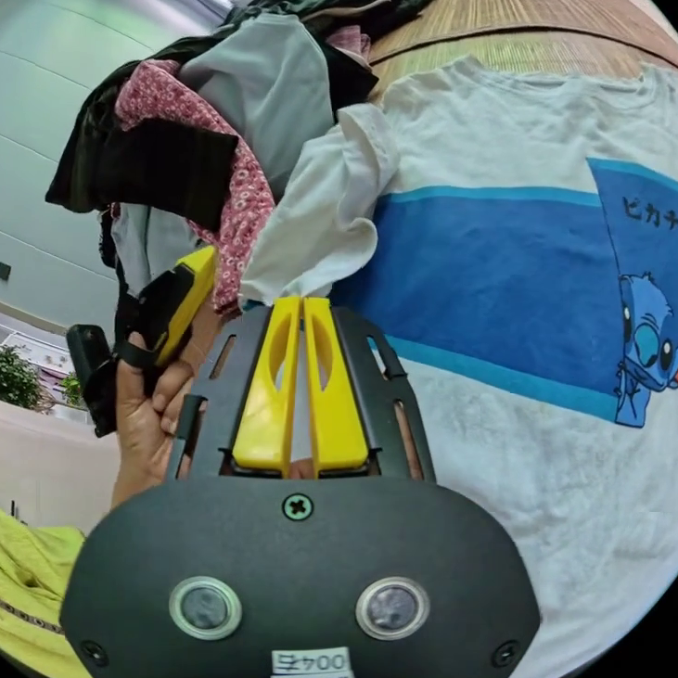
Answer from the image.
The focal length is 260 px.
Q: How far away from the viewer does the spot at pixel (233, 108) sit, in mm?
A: 270 millimetres.
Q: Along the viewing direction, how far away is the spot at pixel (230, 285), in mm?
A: Its depth is about 286 millimetres.
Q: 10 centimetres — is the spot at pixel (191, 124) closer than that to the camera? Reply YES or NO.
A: NO
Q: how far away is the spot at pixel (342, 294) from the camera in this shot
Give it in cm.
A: Estimated at 21.8 centimetres.
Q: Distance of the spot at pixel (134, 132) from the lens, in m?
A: Roughly 0.236 metres from the viewpoint.
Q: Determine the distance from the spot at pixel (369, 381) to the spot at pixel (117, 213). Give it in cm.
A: approx 75.1 centimetres
